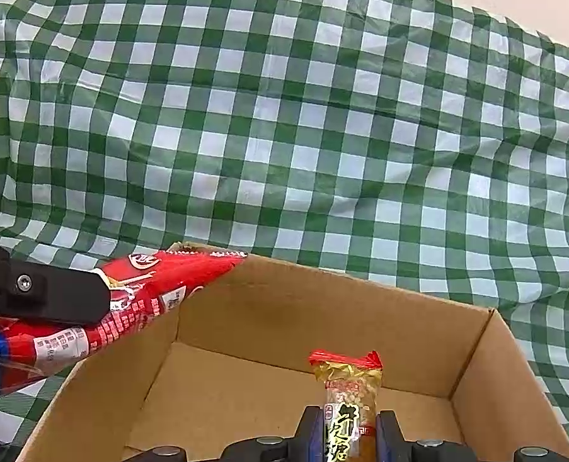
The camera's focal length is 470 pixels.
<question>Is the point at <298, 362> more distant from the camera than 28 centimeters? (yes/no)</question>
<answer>Yes.</answer>
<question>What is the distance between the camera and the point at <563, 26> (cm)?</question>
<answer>About 66.7 centimeters.</answer>
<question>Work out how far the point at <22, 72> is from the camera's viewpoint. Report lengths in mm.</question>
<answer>About 563 millimeters.</answer>
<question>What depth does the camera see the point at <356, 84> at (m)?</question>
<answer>About 0.607 meters.</answer>
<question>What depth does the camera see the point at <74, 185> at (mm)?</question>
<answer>About 611 millimeters.</answer>
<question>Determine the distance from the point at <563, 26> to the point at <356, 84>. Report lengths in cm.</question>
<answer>About 42.1 centimeters.</answer>
